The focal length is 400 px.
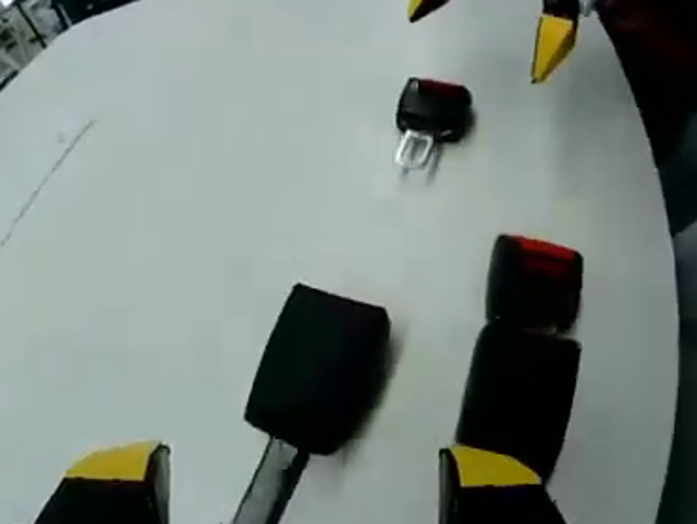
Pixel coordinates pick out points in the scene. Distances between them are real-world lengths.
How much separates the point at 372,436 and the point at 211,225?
0.18 metres

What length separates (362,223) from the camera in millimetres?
260

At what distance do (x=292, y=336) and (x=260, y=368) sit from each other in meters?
0.02

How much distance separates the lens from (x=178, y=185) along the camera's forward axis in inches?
12.16

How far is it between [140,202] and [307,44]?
0.858ft

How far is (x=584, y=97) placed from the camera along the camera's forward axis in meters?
0.30

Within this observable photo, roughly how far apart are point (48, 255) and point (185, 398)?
218 mm

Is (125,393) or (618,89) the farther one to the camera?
(618,89)

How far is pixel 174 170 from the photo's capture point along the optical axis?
0.32 metres

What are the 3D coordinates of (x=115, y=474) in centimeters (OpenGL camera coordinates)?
(-5.5, -5.2, -7.5)

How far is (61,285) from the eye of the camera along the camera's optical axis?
27.1 cm

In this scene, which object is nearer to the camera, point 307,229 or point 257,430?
point 257,430

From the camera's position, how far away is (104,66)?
1.697 ft

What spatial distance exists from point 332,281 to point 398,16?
1.206 ft

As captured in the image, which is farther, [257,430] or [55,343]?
[55,343]

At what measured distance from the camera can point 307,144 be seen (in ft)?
1.01

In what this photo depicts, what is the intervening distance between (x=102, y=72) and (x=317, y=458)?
2.098 ft

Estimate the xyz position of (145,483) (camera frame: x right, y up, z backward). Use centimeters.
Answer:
(-4.5, -5.2, -7.4)

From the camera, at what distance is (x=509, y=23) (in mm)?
387

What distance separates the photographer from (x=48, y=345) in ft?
0.79

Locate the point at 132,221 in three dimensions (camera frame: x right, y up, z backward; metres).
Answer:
(-0.177, 0.034, -0.295)

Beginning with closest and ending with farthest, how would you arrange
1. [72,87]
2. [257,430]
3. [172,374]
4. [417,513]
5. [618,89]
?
[417,513] → [257,430] → [172,374] → [618,89] → [72,87]

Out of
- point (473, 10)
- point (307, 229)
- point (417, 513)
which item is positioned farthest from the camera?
point (473, 10)
